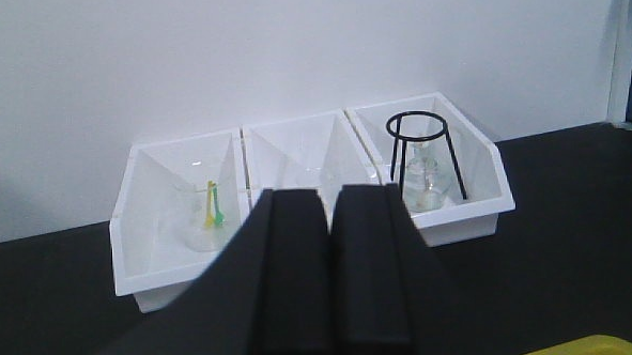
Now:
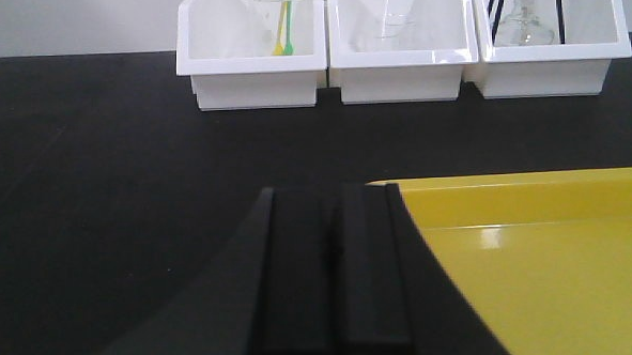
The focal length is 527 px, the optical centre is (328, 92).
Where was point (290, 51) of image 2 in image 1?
[220, 219]
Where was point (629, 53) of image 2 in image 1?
[512, 206]
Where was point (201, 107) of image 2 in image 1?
[143, 310]
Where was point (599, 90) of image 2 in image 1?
[493, 232]
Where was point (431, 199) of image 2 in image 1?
out of view
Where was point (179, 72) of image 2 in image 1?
[119, 292]
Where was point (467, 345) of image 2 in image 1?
on the gripper
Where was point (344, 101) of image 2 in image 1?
hidden
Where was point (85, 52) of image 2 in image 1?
[15, 237]
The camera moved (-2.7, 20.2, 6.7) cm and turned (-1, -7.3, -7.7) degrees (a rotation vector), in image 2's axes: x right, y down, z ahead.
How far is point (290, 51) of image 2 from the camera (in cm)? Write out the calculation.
In image 1: (220, 219)
Lens distortion: small
Without the rotation = (220, 219) rotated by (1, 7.3, 7.7) degrees = (274, 196)
Disparity in y = 196 - 51 = 145 px
Pixels from centre = 196 - 92 = 104 px
Depth = (focal length * move down - pixels from centre * move ahead) / disparity = (527 * 20.2 - 104 * 6.7) / 145 = (10645.4 - 696.8) / 145 = 9948.6 / 145 = 68.6 cm
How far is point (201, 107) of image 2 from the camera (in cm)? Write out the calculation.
In image 1: (143, 310)
Lens distortion: small
Without the rotation = (143, 310) rotated by (1, 7.3, 7.7) degrees = (191, 270)
Disparity in y = 270 - 107 = 163 px
Pixels from centre = 270 - 92 = 178 px
Depth = (focal length * move down - pixels from centre * move ahead) / disparity = (527 * 20.2 - 178 * 6.7) / 163 = (10645.4 - 1192.6) / 163 = 9452.8 / 163 = 58.0 cm
